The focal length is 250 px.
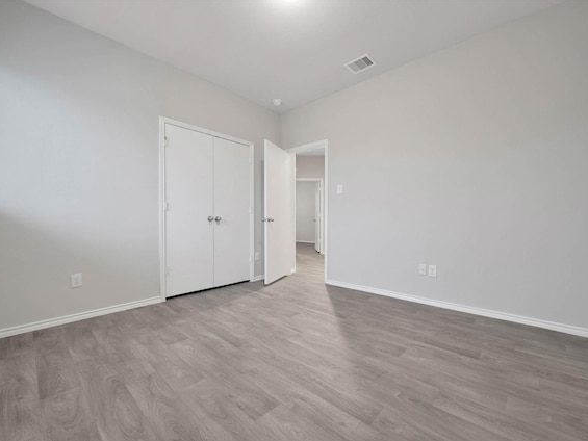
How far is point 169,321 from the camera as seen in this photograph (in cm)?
223

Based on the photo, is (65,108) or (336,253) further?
(336,253)

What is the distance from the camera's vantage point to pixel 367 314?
242cm

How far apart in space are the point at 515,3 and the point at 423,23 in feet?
2.19

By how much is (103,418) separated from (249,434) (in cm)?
69

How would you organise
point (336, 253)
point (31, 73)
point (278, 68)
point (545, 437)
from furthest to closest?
point (336, 253) → point (278, 68) → point (31, 73) → point (545, 437)

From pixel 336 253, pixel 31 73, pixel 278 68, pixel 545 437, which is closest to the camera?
pixel 545 437

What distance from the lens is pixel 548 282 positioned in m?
2.12

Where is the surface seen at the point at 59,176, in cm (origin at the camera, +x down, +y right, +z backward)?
(-38, -202, -212)

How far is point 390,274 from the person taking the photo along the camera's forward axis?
2976 mm

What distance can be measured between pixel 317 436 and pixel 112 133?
2909 millimetres

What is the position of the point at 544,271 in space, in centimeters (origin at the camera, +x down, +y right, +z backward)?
(43, 211, -213)

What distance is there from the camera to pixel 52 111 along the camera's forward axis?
2090 millimetres

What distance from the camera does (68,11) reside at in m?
2.08

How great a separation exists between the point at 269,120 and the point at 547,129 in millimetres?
3270

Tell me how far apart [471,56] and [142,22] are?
121 inches

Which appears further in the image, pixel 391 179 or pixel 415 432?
pixel 391 179

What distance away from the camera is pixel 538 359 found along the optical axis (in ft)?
5.48

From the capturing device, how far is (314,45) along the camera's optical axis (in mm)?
2510

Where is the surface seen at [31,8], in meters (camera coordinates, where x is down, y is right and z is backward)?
(-1.73, -2.15, -2.02)

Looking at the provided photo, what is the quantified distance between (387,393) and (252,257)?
2663 millimetres

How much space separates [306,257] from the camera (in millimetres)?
5866

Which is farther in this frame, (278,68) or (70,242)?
(278,68)
